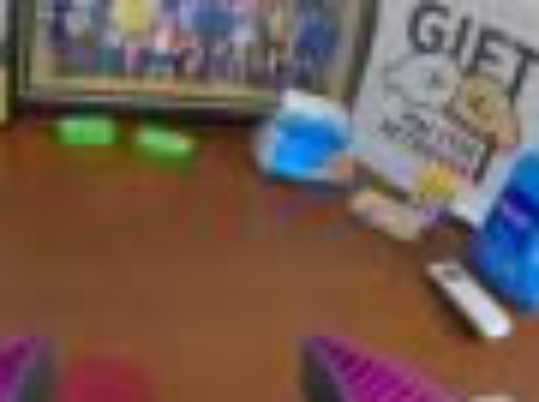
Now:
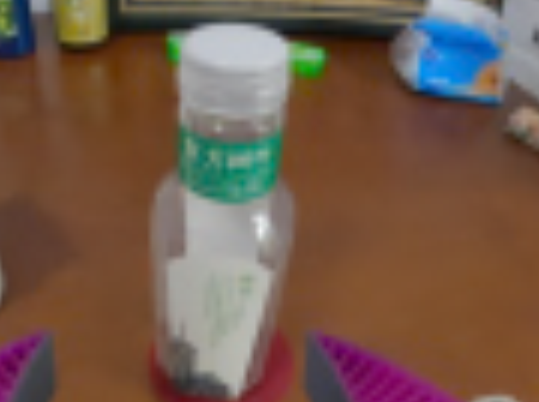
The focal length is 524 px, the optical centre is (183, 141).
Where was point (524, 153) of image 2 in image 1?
[362, 229]
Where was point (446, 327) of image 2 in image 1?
[276, 372]
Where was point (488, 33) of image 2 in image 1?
[336, 127]
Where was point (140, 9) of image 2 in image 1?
[36, 93]
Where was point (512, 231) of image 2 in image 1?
[340, 297]
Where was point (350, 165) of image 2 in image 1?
[206, 242]
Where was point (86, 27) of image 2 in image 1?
out of view
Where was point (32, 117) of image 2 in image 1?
out of view
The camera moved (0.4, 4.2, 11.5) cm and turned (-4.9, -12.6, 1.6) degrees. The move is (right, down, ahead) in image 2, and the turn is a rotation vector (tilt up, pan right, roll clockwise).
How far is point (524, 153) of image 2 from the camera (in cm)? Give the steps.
Match in image 1: (362, 229)
Lens distortion: too large to triangulate
Depth by eye ≈ 48.1 cm
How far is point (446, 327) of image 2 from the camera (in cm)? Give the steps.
Match in image 1: (276, 372)
Lens distortion: too large to triangulate
Depth by eye ≈ 31.2 cm
